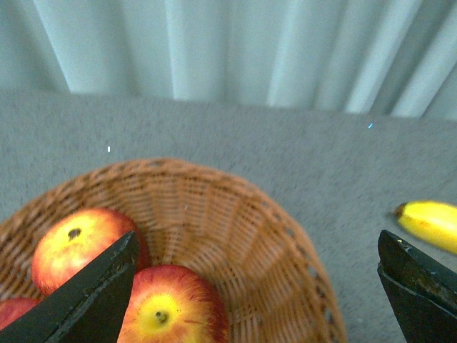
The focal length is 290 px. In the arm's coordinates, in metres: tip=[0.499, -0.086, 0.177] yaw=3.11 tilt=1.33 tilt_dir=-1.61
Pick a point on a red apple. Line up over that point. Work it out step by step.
Red apple: pixel (13, 307)
Spot straight below the gripper: (234, 321)
Error right in the picture ≈ -0.117 m
Error up in the picture ≈ -0.001 m
Picture right, in the arm's axes = (cos(yaw), sin(yaw)) = (cos(3.11), sin(3.11)) = (-1.000, 0.032)
Picture up, in the arm's axes = (-sin(yaw), cos(yaw)) = (-0.032, -1.000)
Move = error right × picture right + error up × picture up = -0.117 × (-1.000, 0.032) + (-0.001) × (-0.032, -1.000) = (0.117, -0.003) m
Goal = tip + move = (0.499, -0.086) + (0.117, -0.003) = (0.616, -0.089) m
Length of the move = √(0.117² + (-0.003)²) = 0.117 m
Lined up before the move (within 0.02 m)? 0.117 ≥ 0.02, so no
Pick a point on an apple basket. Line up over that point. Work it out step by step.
Apple basket: pixel (205, 221)
Spot straight below the gripper: (234, 321)
Error right in the picture ≈ -0.022 m
Error up in the picture ≈ 0.092 m
Picture right, in the arm's axes = (cos(yaw), sin(yaw)) = (cos(3.11), sin(3.11)) = (-1.000, 0.032)
Picture up, in the arm's axes = (-sin(yaw), cos(yaw)) = (-0.032, -1.000)
Move = error right × picture right + error up × picture up = -0.022 × (-1.000, 0.032) + 0.092 × (-0.032, -1.000) = (0.019, -0.093) m
Goal = tip + move = (0.499, -0.086) + (0.019, -0.093) = (0.518, -0.179) m
Length of the move = √(0.019² + (-0.093)²) = 0.095 m
Lined up before the move (within 0.02 m)? 0.095 ≥ 0.02, so no
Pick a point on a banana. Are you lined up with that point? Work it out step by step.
Banana: pixel (429, 219)
Spot straight below the gripper: (234, 321)
Error right in the picture ≈ 0.187 m
Error up in the picture ≈ 0.105 m
Picture right, in the arm's axes = (cos(yaw), sin(yaw)) = (cos(3.11), sin(3.11)) = (-1.000, 0.032)
Picture up, in the arm's axes = (-sin(yaw), cos(yaw)) = (-0.032, -1.000)
Move = error right × picture right + error up × picture up = 0.187 × (-1.000, 0.032) + 0.105 × (-0.032, -1.000) = (-0.190, -0.099) m
Goal = tip + move = (0.499, -0.086) + (-0.190, -0.099) = (0.309, -0.185) m
Length of the move = √((-0.190)² + (-0.099)²) = 0.214 m
Lined up (within 0.02 m)? 0.214 ≥ 0.02, so no
